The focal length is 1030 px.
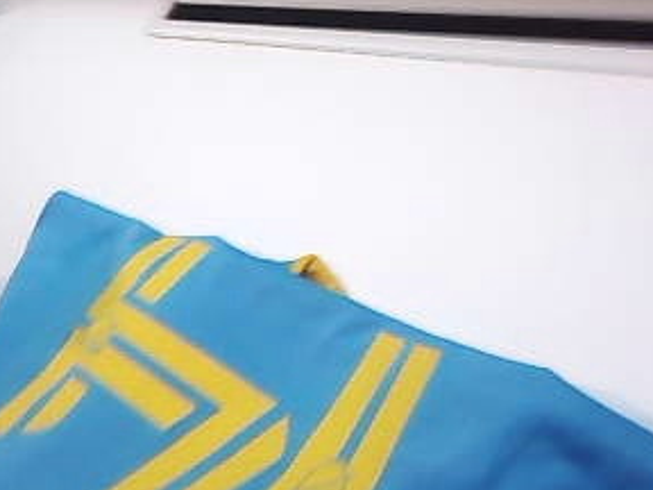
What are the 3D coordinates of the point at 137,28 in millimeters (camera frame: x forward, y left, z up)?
(655, 123, 141)

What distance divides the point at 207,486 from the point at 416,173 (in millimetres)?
164

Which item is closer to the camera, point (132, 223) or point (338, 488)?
point (338, 488)

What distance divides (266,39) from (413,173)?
154mm

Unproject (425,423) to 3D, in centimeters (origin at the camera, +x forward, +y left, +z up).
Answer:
(39.5, -3.6, -6.5)

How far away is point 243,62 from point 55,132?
5.59 inches

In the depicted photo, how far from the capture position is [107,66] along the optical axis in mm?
648

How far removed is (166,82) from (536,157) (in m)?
0.251

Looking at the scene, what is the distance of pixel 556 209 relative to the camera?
0.428 meters

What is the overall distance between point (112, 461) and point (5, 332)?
0.123 metres

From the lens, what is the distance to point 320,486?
40.3 cm

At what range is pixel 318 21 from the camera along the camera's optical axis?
0.563m

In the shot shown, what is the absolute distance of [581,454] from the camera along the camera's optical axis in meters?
0.360

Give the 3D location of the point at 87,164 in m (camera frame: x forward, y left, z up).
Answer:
(0.604, 0.142, 0.047)

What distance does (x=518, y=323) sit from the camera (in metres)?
0.410

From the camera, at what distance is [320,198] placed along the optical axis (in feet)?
1.625

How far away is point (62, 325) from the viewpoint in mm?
528

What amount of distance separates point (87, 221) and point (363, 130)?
16.7 cm

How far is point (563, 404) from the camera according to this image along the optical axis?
370 mm

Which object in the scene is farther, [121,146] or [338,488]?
[121,146]

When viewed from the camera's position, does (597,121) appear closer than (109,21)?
Yes
